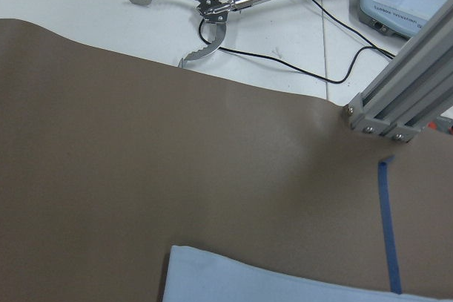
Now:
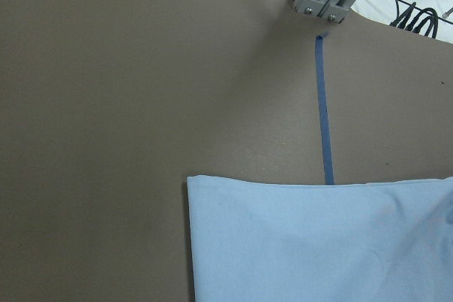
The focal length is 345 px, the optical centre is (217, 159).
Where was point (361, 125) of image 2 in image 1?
[446, 295]
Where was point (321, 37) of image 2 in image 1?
[385, 163]
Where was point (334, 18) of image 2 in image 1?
[401, 138]
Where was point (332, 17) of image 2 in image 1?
[398, 137]
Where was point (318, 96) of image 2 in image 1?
[386, 252]
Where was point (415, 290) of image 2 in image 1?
out of view
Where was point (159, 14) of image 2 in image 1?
[180, 144]
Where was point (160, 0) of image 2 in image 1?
[182, 124]
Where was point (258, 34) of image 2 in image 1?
[305, 164]
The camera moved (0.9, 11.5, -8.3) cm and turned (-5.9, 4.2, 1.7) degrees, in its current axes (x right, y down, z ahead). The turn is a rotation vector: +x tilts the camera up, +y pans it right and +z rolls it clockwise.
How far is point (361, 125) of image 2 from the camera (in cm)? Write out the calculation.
In image 1: (446, 295)
Lens distortion: small
With the camera's turn undone = (446, 295) rotated by (5.9, -4.2, -1.7) degrees = (408, 245)
Parallax in y = 245 - 125 = 120 px
Pixels from centre = 245 - 159 = 86 px
Depth = (focal length * move down - pixels from centre * move ahead) / parallax = (345 * 11.5 - 86 * (-8.3)) / 120 = (3967.5 - (-713.8)) / 120 = 4681.3 / 120 = 39.0 cm
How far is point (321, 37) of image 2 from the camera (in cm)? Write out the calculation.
In image 1: (385, 163)
Lens distortion: small
With the camera's turn undone = (385, 163) rotated by (5.9, -4.2, -1.7) degrees = (355, 123)
Parallax in y = 123 - 37 = 86 px
Pixels from centre = 123 - 159 = -36 px
Depth = (focal length * move down - pixels from centre * move ahead) / parallax = (345 * 11.5 - (-36) * (-8.3)) / 86 = (3967.5 - 298.8) / 86 = 3668.7 / 86 = 42.7 cm
